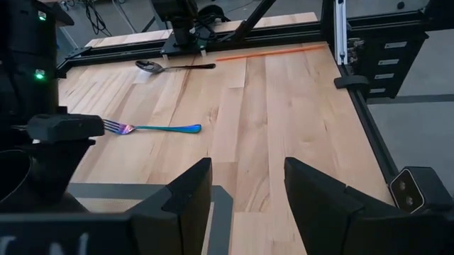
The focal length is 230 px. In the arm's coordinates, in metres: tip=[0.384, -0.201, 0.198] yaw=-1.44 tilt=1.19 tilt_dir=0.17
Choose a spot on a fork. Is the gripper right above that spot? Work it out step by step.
Fork: pixel (118, 128)
Spot straight below the gripper: below the picture
Gap right in the picture ≈ -0.244 m
Gap up in the picture ≈ 0.265 m
Picture right, in the arm's axes = (cos(yaw), sin(yaw)) = (cos(-1.44), sin(-1.44)) = (0.130, -0.991)
Picture up, in the arm's axes = (-sin(yaw), cos(yaw)) = (0.991, 0.130)
Move = gap right × picture right + gap up × picture up = -0.244 × (0.130, -0.991) + 0.265 × (0.991, 0.130) = (0.231, 0.276) m
New position = tip + move = (0.384, -0.201) + (0.231, 0.276) = (0.615, 0.075) m
Length of the move = √(0.231² + 0.276²) = 0.360 m
Lined up (within 0.02 m)? 0.360 ≥ 0.02, so no
